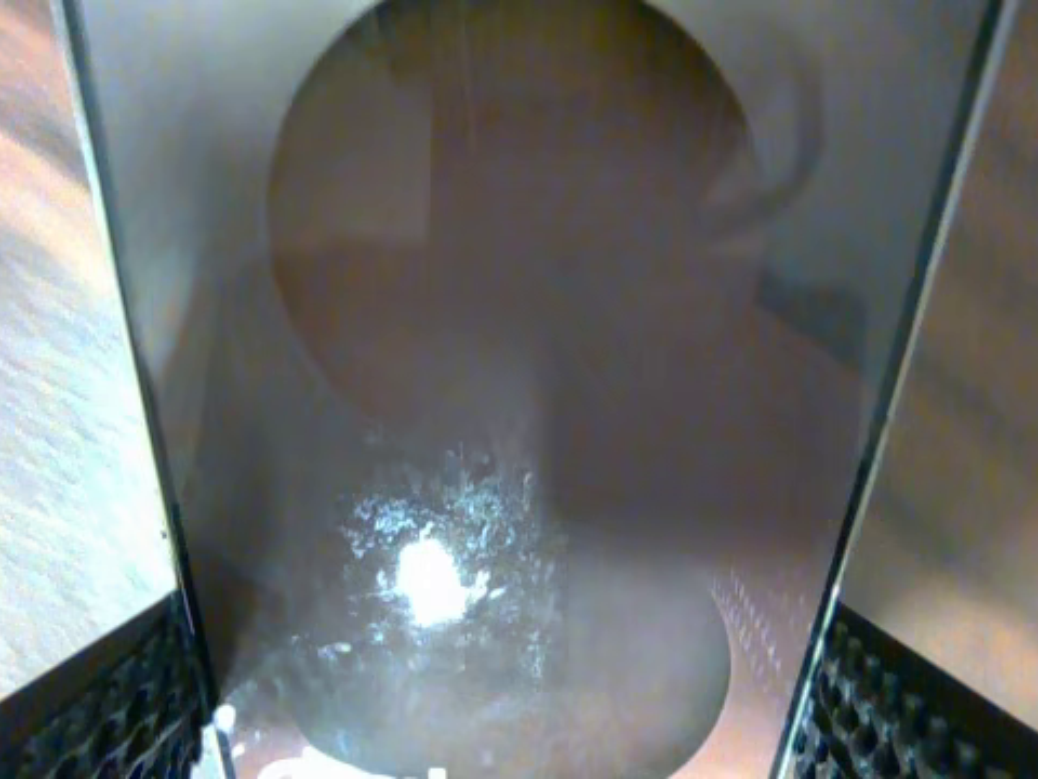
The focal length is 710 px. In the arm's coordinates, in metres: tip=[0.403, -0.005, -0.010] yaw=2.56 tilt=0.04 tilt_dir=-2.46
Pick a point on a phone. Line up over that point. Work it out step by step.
Phone: at (526, 234)
Where the gripper would land: (497, 638)
Error right in the image ≈ 0.003 m
Error up in the image ≈ 0.054 m
Image right, in the arm's axes = (cos(yaw), sin(yaw)) = (cos(2.56), sin(2.56)) = (-0.836, 0.549)
Image up, in the arm's axes = (-sin(yaw), cos(yaw)) = (-0.549, -0.836)
Move = error right × image right + error up × image up = 0.003 × (-0.836, 0.549) + 0.054 × (-0.549, -0.836) = (-0.032, -0.043) m
Target = tip + move = (0.403, -0.005) + (-0.032, -0.043) = (0.371, -0.048) m
Distance to move = √((-0.032)² + (-0.043)²) = 0.054 m
Lined up already (within 0.02 m)? 0.054 ≥ 0.02, so no
